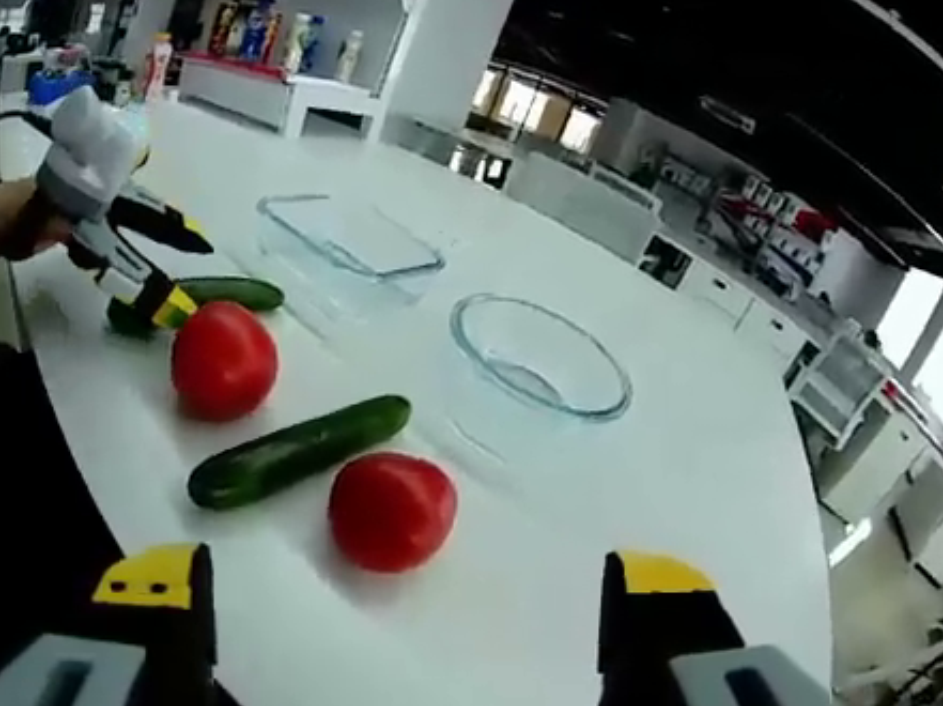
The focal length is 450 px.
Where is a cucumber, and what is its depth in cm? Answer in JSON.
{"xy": [240, 476], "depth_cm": 21.6}
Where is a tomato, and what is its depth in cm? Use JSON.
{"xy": [392, 501], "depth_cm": 20.6}
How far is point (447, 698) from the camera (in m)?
0.169
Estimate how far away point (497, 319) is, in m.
0.422
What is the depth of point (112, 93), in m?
0.977
